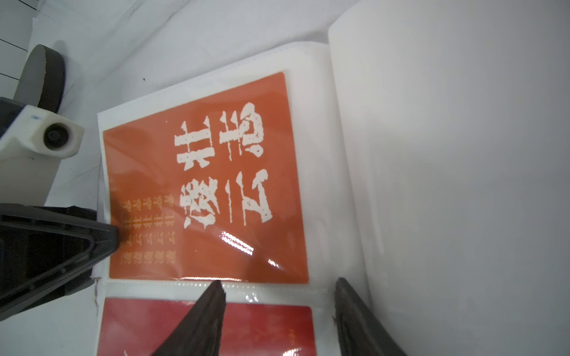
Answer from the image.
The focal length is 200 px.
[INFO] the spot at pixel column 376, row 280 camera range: 89 mm
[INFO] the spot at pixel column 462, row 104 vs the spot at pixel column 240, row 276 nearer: The spot at pixel column 462, row 104
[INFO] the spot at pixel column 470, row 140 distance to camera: 78 mm
